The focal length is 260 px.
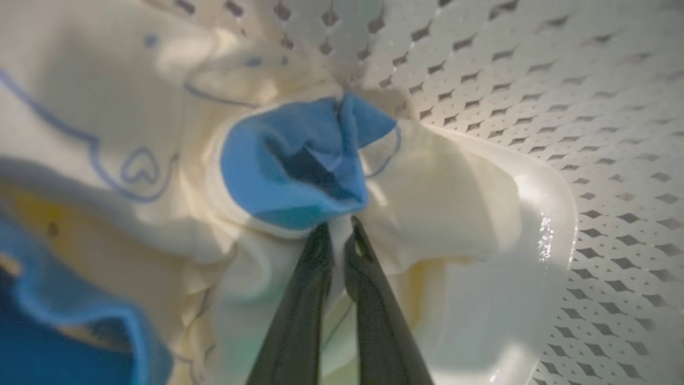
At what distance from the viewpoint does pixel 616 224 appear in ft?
0.37

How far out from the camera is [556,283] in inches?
5.38

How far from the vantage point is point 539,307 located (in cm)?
14.1

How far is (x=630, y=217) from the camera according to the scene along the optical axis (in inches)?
4.21

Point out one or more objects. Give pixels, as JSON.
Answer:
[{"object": "clothes", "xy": [455, 187]}]

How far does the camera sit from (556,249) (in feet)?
0.44

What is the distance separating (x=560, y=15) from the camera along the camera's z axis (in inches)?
2.55

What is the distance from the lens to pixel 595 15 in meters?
0.06

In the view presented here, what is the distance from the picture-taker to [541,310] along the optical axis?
5.54 inches
